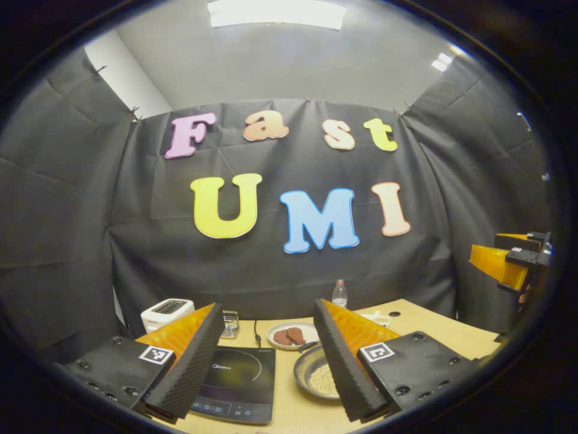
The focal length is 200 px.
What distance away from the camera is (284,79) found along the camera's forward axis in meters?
1.953

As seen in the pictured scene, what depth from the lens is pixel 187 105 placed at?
2.173m

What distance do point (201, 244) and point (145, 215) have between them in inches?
14.87

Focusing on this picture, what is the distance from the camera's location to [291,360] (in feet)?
1.515

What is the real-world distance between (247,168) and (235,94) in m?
2.124

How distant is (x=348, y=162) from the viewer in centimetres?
104.1

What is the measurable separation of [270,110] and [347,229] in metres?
0.992

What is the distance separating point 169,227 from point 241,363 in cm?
77.7

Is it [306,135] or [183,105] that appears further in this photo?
[183,105]

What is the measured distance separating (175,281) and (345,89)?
2.912 metres

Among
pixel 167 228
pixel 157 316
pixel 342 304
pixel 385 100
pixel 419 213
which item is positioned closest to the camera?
pixel 157 316

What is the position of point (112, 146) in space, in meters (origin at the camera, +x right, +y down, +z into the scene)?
(-1.141, -0.555, 0.787)

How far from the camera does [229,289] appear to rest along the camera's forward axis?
2.701 ft

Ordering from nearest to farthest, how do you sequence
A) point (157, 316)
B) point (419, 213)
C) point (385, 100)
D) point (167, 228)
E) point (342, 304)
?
point (157, 316), point (342, 304), point (167, 228), point (419, 213), point (385, 100)

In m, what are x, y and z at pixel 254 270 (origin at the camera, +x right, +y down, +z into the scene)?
(-0.158, 0.284, 0.860)

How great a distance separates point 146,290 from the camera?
2.381 feet

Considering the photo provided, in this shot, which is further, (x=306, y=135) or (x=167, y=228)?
(x=306, y=135)

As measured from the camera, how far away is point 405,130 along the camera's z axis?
1140 mm

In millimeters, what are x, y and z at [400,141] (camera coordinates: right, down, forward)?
(833, -617, 1132)

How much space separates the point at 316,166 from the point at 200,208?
2.161ft

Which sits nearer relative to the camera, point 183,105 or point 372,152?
point 372,152

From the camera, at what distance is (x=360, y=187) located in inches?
39.91

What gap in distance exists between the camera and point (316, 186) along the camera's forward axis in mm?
986
